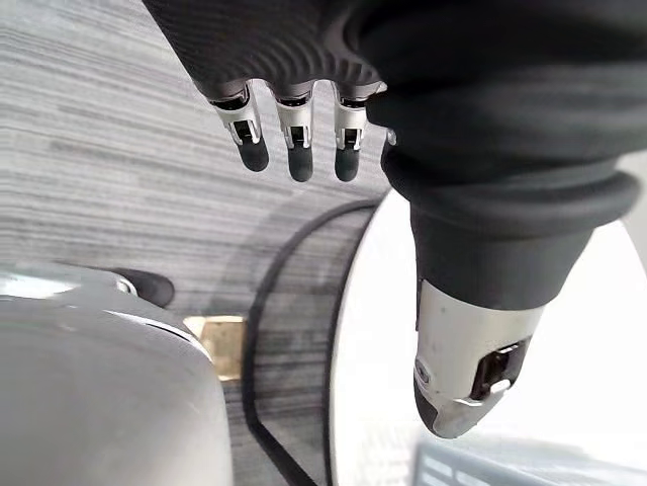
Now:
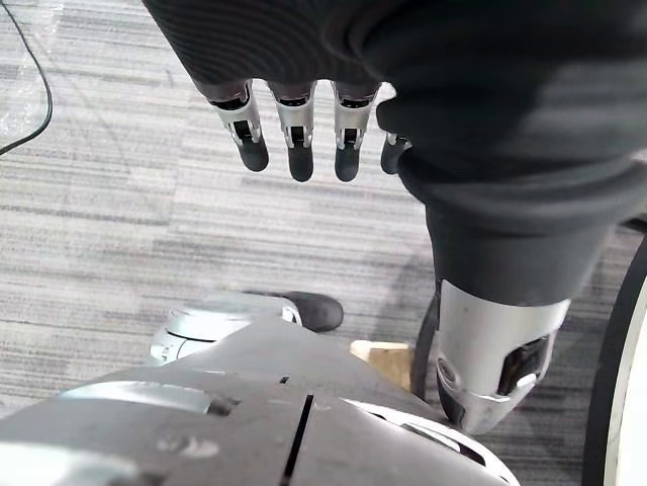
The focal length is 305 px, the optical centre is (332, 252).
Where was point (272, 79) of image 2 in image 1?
on the gripper
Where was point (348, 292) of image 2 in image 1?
[181, 269]
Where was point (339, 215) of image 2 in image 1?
[173, 193]
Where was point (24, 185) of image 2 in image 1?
out of view
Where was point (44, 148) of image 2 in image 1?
out of view
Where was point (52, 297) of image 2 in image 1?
out of view
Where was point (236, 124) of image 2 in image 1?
on the gripper
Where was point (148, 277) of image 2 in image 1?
out of view
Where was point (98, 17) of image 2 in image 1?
out of view
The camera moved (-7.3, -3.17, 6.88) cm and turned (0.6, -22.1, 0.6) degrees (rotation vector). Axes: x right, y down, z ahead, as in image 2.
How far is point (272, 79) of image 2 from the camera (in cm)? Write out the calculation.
In image 1: it moves with the camera, so can't triangulate
Depth by eye ~ 9.3 cm
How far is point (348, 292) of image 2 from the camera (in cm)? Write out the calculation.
In image 1: (181, 269)
Lens distortion: small
Corrected for the turn = (181, 269) rotated by (-0.6, 22.1, -0.6) degrees = (310, 271)
Disparity in x = 310 - 348 = -38 px
Pixels from centre = 310 - 332 = -22 px
Depth = (focal length * move right - pixels from centre * move ahead) / disparity = (305 * (-7.3) - (-22) * 6.88) / (-38) = (-2226.5 - (-151.36)) / (-38) = -2075.14 / (-38) = 54.6 cm
